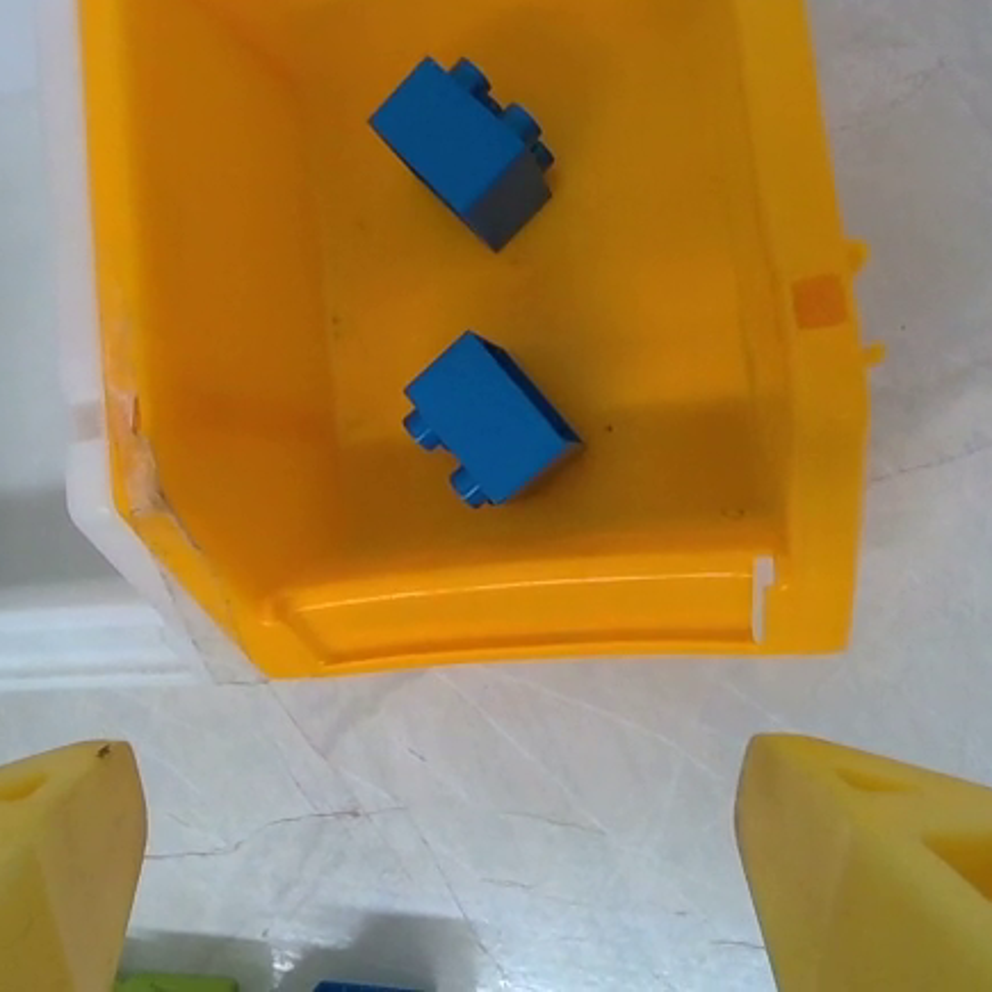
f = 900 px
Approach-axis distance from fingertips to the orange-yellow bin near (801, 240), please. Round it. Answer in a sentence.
Moving straight along its axis, the tool tip reaches the level of the orange-yellow bin near (801, 240) after 2 inches.
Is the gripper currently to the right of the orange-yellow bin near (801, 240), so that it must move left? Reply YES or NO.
NO
